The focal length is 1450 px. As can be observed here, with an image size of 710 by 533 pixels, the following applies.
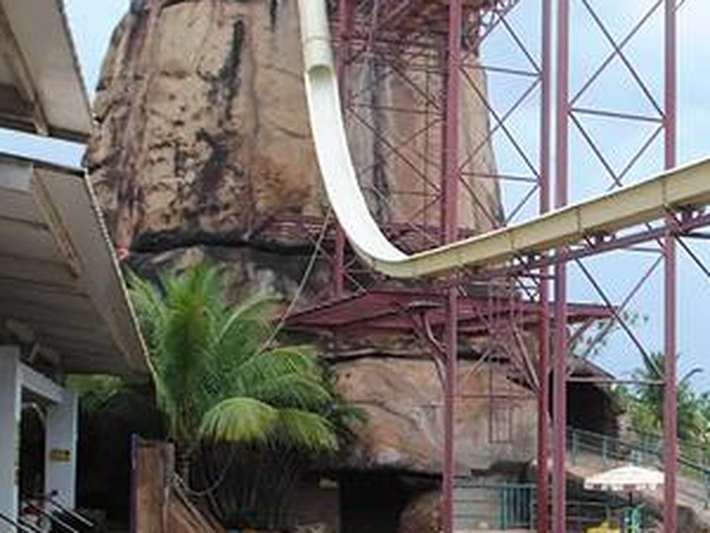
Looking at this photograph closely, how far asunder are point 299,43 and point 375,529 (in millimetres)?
14230

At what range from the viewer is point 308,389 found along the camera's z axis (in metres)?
31.6

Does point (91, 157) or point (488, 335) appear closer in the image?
point (488, 335)

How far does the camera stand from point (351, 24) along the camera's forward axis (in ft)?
121

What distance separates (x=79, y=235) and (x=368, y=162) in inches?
1249

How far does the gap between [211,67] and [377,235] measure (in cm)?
1286

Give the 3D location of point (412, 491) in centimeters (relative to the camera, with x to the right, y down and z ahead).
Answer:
(142, 550, 3537)

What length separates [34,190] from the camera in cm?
900

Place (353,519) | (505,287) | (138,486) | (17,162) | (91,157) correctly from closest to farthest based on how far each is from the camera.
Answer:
(138,486), (17,162), (505,287), (353,519), (91,157)

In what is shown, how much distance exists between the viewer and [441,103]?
4012cm

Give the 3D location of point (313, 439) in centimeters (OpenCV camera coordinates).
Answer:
(-87, 367, 3086)

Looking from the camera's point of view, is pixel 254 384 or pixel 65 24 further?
pixel 254 384

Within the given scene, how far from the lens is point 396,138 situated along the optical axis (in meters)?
42.9

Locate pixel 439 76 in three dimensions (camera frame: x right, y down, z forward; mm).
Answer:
(2438, -5488, 42012)

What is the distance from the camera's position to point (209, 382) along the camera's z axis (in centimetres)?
3062

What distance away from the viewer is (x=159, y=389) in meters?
29.6

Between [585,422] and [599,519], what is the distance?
7017mm

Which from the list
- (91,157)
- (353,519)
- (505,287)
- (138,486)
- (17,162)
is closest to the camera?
(138,486)

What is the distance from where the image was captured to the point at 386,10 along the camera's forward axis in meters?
35.9

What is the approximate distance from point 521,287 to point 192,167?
15177 millimetres

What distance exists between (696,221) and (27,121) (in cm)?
1034

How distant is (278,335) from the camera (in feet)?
117

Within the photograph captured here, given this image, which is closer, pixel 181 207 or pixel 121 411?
pixel 121 411
